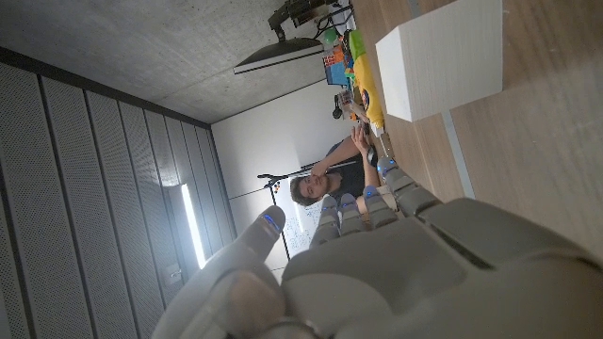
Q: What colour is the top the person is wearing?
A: Black
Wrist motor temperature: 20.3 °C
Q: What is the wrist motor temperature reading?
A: The wrist motor temperature is 20.3 °C.
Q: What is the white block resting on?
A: The wooden table
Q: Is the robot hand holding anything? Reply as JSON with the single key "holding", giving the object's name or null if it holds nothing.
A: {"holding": null}
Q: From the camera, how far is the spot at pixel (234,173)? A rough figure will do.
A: 8 feet
